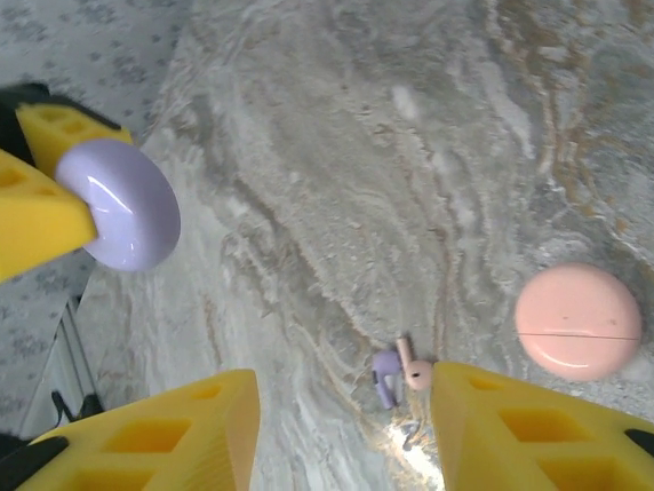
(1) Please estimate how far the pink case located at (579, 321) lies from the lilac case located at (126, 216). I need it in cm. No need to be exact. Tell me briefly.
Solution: Roughly 18 cm in a straight line.
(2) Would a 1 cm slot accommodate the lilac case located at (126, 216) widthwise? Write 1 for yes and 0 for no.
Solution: 0
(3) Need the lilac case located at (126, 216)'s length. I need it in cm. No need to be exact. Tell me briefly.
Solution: 5 cm, roughly.
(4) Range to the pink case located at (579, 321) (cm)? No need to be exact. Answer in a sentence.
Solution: The pink case located at (579, 321) sits about 18 cm away.
